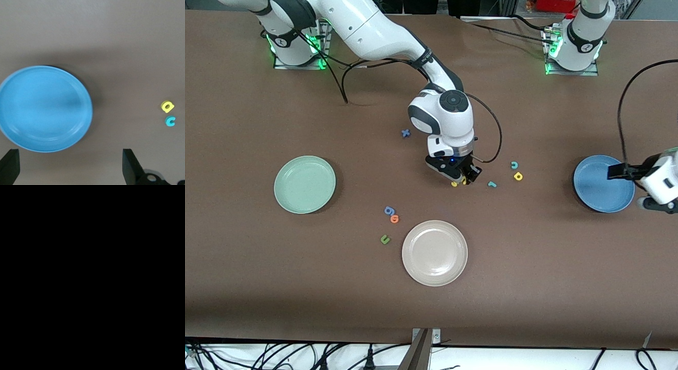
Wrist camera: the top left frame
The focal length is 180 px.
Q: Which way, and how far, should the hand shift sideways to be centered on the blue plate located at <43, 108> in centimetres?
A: left: 7.4
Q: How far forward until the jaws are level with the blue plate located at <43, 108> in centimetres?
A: 21.2
